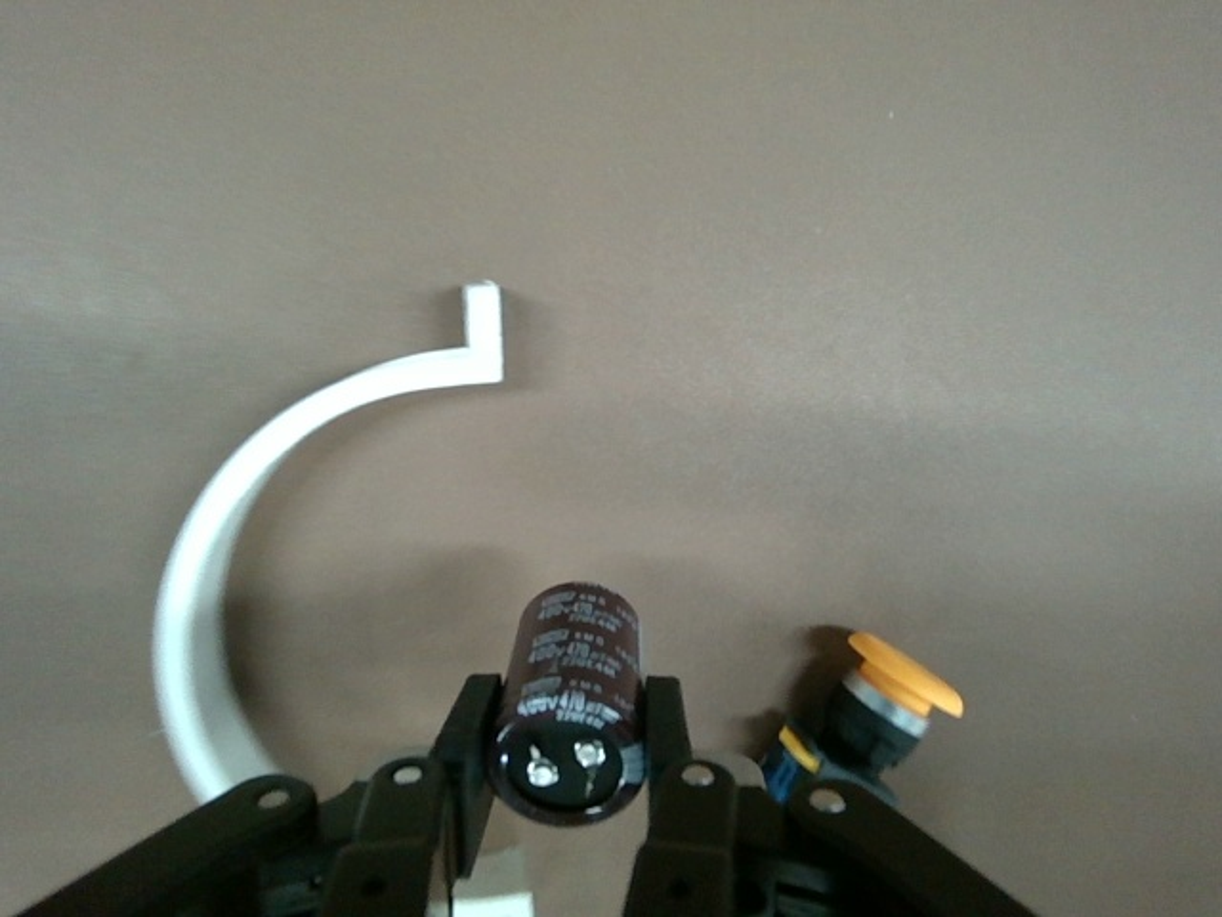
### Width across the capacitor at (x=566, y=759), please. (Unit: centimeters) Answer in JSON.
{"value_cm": 2.6}

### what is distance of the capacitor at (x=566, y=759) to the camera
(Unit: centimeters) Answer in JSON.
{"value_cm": 13.3}

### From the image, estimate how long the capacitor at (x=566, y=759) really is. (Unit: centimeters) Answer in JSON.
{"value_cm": 5.1}

